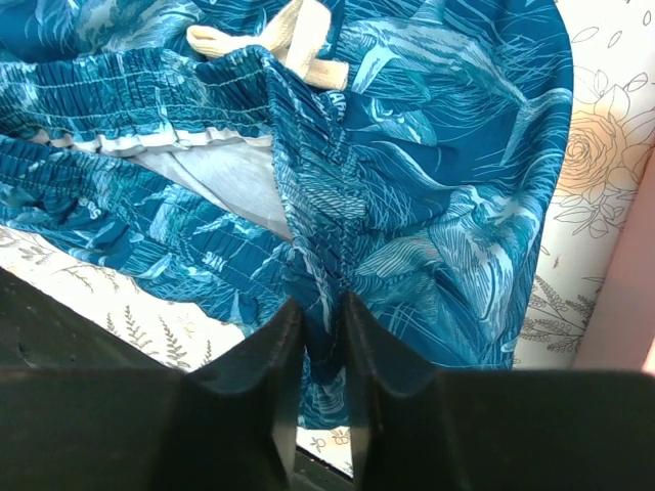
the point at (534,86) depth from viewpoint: 19 cm
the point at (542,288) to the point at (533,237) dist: 6 cm
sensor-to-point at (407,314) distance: 16 cm
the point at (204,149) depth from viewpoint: 26 cm
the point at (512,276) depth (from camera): 16 cm
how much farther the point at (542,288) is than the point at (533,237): 5 cm
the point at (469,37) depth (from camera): 19 cm
